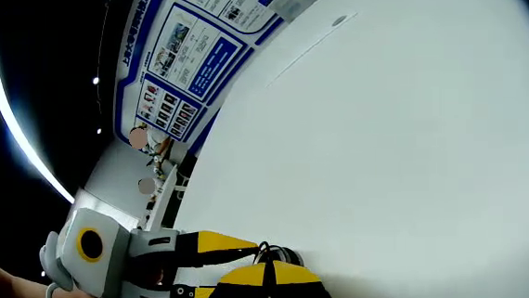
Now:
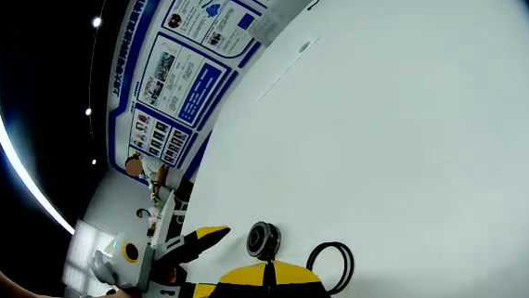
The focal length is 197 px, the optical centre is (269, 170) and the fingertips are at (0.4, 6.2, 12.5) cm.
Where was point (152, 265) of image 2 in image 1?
[126, 262]
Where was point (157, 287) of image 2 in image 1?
[134, 291]
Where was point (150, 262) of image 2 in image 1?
[123, 257]
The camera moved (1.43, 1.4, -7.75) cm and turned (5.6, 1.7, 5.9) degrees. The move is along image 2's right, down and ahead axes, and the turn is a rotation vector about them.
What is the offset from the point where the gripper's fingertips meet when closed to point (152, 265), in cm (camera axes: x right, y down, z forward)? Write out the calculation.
In image 1: (126, 262)
Lens distortion: too large to triangulate
Depth ~ 21.8 cm
Right of the camera ~ -16.4 cm
Down from the camera ~ 13.5 cm
From the fingertips = (right, down, depth) - fingertips = (-16.4, 13.5, 21.8) - (0.4, 6.2, 12.5) = (-16.8, 7.3, 9.3) cm
Between the fingers? no
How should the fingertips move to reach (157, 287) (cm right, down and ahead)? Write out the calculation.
In image 1: (134, 291)
Lens distortion: too large to triangulate
Depth ~ 19.1 cm
Right of the camera ~ -14.4 cm
Down from the camera ~ 15.1 cm
From the fingertips = (right, down, depth) - fingertips = (-14.4, 15.1, 19.1) - (0.4, 6.2, 12.5) = (-14.8, 8.9, 6.6) cm
Between the fingers? no
